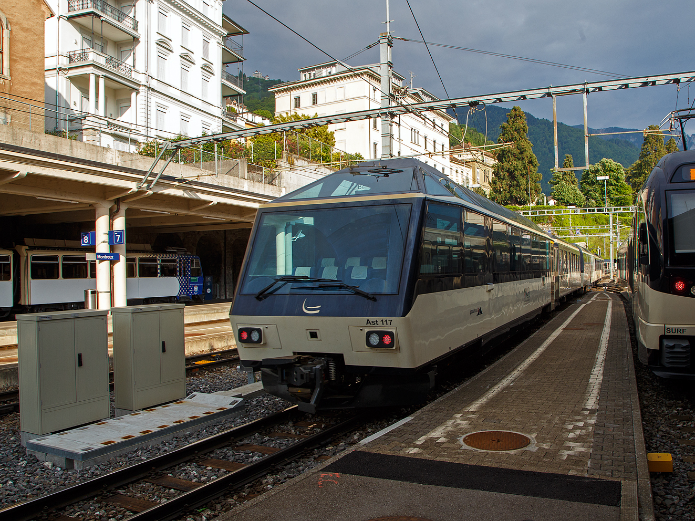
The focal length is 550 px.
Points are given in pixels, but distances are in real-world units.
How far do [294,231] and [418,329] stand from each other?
1925 mm

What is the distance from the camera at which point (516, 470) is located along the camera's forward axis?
4401 millimetres

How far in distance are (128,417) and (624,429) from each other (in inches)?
214

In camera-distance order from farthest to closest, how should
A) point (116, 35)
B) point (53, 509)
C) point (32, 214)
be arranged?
point (116, 35) > point (32, 214) > point (53, 509)

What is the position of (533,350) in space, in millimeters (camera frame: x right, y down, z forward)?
(3838, 1844, 11403)

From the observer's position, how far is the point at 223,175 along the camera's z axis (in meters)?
23.2

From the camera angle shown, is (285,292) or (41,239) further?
(41,239)

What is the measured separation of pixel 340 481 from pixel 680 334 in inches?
201

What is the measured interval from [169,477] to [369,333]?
236 centimetres

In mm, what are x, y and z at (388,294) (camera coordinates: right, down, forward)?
(432, 358, 5838)

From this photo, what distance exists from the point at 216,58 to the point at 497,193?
37.9 m

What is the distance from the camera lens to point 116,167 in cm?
1824

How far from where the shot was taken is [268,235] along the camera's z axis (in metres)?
6.77

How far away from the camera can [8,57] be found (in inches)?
925

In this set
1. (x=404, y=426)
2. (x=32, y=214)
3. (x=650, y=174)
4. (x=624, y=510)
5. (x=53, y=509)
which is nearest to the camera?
(x=624, y=510)

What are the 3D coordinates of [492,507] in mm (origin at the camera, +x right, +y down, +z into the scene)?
(975, 1664, 3724)

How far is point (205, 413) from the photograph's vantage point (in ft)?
21.9

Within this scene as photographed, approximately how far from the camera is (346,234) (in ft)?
20.7

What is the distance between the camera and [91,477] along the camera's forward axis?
198 inches

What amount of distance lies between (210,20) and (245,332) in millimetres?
41613

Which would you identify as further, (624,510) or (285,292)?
(285,292)

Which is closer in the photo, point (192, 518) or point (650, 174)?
point (192, 518)

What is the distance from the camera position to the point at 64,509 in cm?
435
